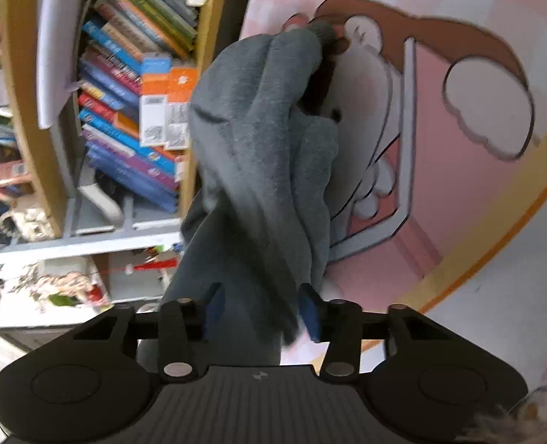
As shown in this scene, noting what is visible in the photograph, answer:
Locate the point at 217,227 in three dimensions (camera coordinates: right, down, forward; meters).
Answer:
(-0.031, 0.003, 0.152)

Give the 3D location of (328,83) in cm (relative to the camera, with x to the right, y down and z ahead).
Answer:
(3.8, -9.1, 16.2)

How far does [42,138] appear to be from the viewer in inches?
13.47

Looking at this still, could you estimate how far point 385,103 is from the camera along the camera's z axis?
0.125 metres

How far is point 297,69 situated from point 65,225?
1.895ft

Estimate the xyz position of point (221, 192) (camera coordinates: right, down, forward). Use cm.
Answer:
(-3.0, -1.7, 15.8)

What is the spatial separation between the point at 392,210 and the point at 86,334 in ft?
0.469

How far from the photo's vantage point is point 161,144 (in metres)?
0.402

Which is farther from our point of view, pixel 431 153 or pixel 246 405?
pixel 431 153

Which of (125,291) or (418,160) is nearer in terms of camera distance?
(418,160)

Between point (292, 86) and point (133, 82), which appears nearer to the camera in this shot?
point (292, 86)

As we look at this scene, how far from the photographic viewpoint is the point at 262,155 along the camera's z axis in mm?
145

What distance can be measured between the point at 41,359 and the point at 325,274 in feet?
0.582

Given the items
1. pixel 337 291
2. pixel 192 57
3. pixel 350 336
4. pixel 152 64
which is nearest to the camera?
pixel 350 336

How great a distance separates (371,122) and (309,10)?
113 millimetres

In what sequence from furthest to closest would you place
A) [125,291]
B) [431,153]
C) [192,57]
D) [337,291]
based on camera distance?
1. [125,291]
2. [192,57]
3. [337,291]
4. [431,153]

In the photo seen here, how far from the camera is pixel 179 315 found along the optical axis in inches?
3.14

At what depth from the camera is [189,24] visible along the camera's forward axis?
0.317 metres

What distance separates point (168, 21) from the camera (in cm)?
30.2

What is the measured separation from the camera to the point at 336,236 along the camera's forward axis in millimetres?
178

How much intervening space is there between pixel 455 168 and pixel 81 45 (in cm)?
46.7

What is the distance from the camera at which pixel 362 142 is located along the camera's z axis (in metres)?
0.147

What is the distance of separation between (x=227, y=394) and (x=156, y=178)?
54.8cm
